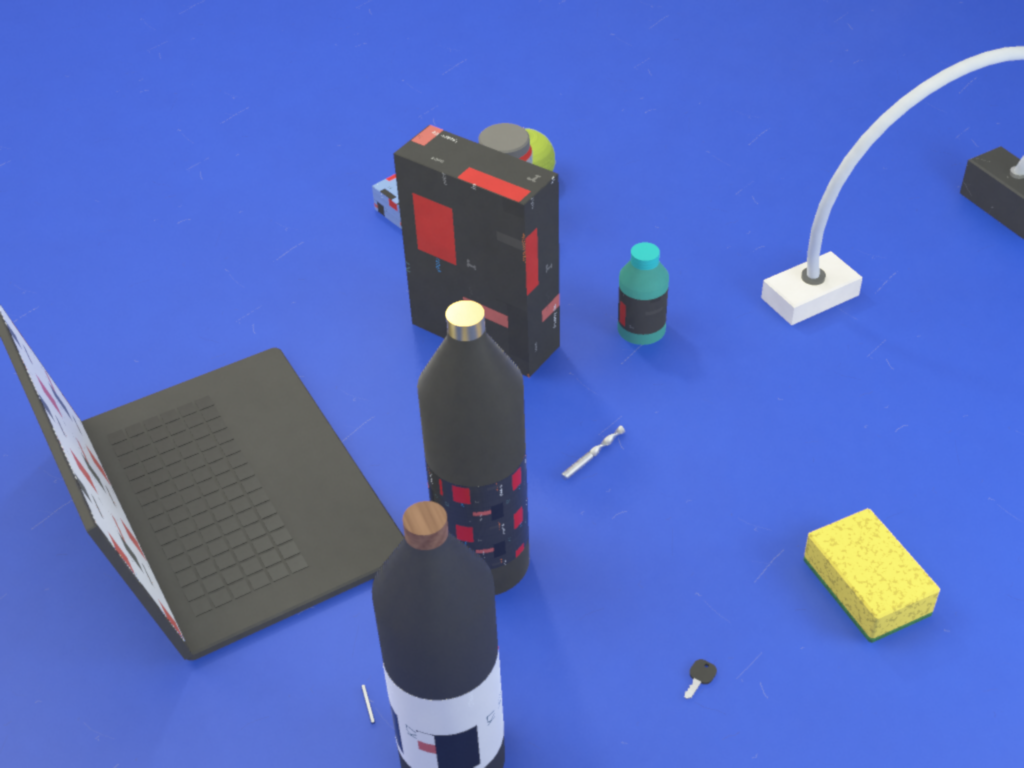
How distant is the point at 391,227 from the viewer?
5.423 feet

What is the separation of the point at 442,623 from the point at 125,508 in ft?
1.672

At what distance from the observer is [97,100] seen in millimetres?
1873

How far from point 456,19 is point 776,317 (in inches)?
30.08

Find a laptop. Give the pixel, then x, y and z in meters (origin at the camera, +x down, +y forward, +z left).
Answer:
(216, 496), at (0.110, 1.338, 0.290)

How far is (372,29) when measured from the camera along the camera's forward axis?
198.5cm

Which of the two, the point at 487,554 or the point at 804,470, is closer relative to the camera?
the point at 487,554

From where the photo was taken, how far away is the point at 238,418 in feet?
4.640

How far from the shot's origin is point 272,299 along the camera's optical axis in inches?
61.61

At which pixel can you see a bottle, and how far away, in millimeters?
[477,443], 1112 millimeters

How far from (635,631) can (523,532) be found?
13.4cm

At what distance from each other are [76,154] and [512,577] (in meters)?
0.913

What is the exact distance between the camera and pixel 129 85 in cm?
189.8

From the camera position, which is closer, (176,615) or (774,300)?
(176,615)

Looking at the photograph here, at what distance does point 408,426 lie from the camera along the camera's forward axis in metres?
1.415

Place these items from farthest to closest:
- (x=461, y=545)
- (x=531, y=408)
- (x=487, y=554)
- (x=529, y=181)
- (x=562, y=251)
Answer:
1. (x=562, y=251)
2. (x=531, y=408)
3. (x=529, y=181)
4. (x=487, y=554)
5. (x=461, y=545)

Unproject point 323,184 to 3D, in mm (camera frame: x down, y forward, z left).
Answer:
(-251, 1719, 238)

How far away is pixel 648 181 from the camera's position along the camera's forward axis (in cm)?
170.3

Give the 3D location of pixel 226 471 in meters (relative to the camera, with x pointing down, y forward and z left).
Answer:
(0.087, 1.362, 0.285)
